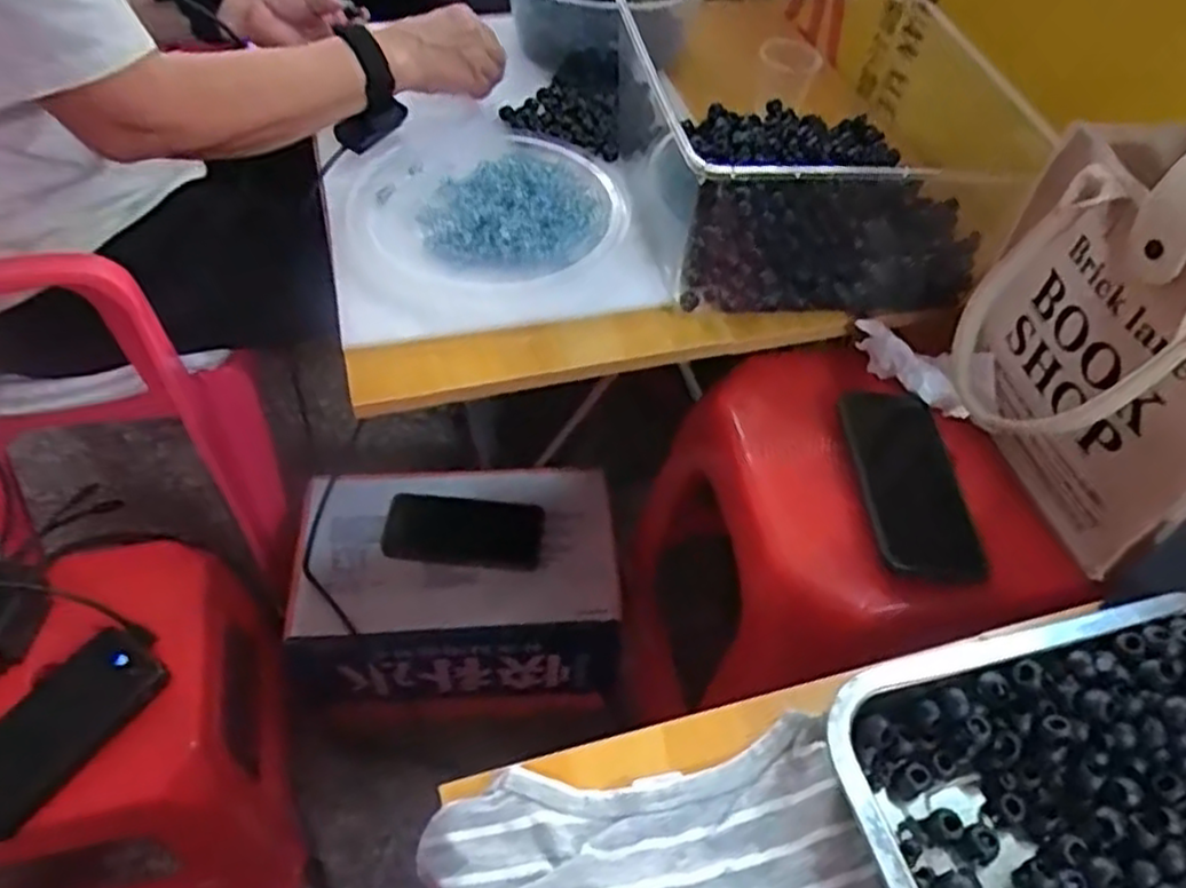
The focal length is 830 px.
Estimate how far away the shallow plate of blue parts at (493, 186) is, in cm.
73.8
